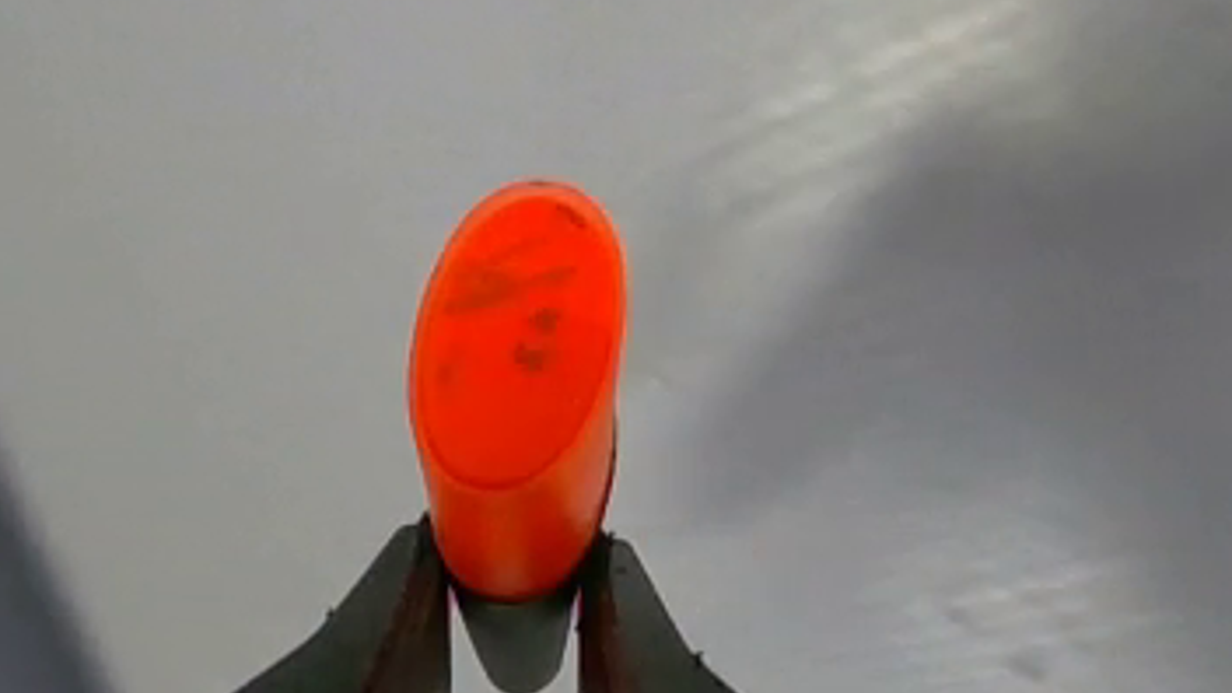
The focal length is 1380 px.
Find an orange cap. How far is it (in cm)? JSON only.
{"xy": [519, 330], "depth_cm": 10.5}
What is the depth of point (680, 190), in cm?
24.6
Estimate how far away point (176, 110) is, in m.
0.282
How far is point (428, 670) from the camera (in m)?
0.103
